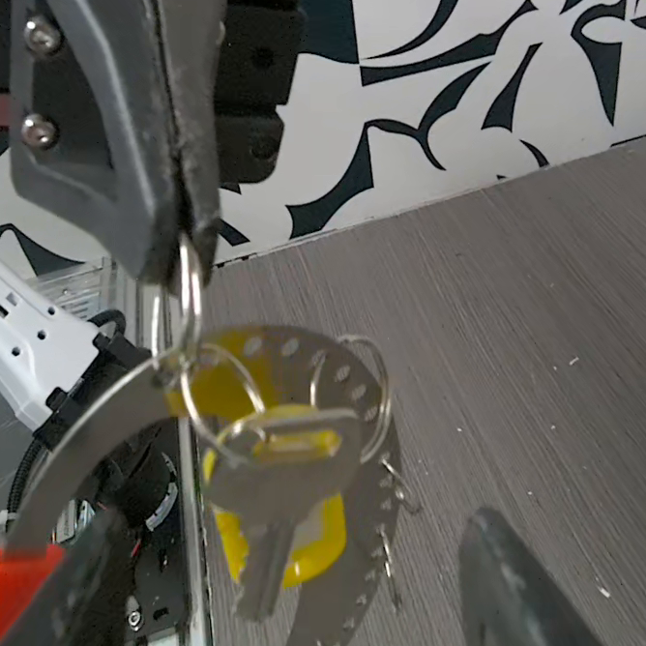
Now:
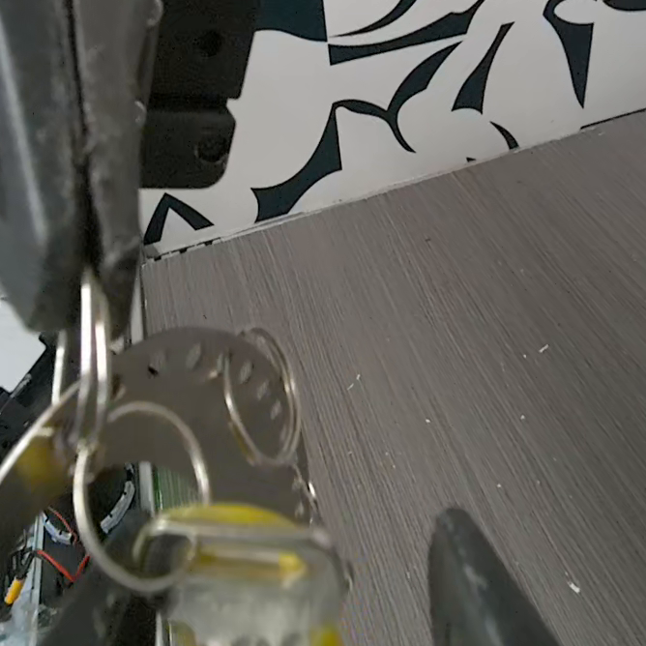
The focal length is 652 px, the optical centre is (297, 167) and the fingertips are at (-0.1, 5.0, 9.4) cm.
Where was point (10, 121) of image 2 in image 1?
[121, 124]
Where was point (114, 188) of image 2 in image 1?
[200, 174]
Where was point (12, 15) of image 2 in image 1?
[118, 43]
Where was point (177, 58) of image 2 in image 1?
[234, 71]
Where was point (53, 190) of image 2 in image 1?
[157, 175]
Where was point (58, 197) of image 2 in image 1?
[161, 180]
